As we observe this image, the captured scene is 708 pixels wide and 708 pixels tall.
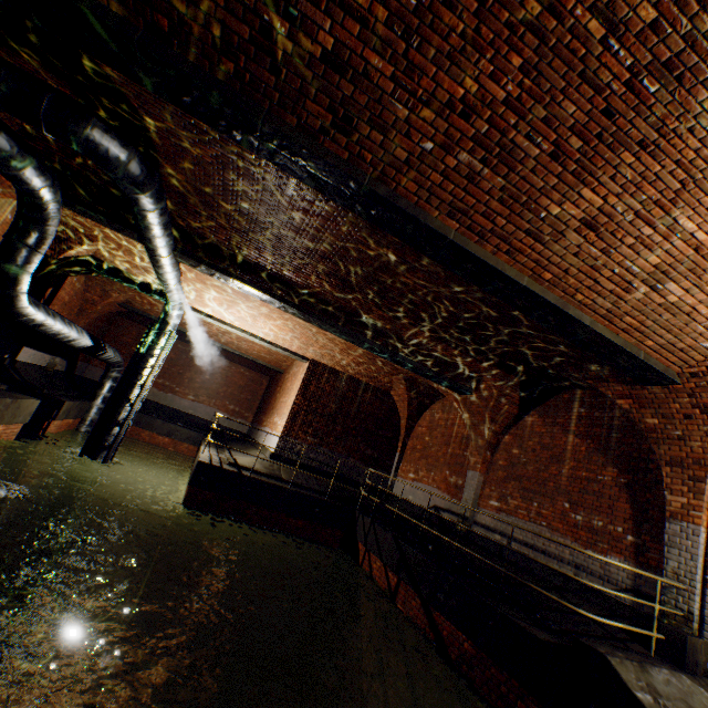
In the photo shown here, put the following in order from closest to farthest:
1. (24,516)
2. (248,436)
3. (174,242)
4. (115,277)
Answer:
(174,242) → (115,277) → (24,516) → (248,436)

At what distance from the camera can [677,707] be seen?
4031 mm

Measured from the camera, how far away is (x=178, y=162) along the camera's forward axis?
5602 millimetres

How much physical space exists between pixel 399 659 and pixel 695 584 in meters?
5.36

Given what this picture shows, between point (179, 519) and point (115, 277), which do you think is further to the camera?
point (115, 277)

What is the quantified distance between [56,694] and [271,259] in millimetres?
9910

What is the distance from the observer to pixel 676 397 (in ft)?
19.6

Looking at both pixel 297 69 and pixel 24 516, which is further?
pixel 24 516

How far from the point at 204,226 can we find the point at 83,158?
7.20ft

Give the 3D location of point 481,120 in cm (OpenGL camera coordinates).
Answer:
(120, 219, -332)

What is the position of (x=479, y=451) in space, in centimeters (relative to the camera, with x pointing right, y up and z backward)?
(368, -287, -1038)

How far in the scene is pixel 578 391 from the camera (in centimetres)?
866

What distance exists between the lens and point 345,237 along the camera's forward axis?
5.86 metres

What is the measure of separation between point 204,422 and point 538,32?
22058 mm

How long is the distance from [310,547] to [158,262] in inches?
350

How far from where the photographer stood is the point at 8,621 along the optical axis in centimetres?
884

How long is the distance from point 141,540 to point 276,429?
25.6ft

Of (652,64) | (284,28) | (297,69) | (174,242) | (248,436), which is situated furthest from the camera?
(248,436)

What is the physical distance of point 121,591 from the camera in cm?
1087

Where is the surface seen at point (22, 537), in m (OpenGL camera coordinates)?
(-11.26, -6.22, -12.03)

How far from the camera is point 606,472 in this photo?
24.0 ft

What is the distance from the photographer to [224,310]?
40.1 ft

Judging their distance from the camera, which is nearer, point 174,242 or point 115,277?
point 174,242
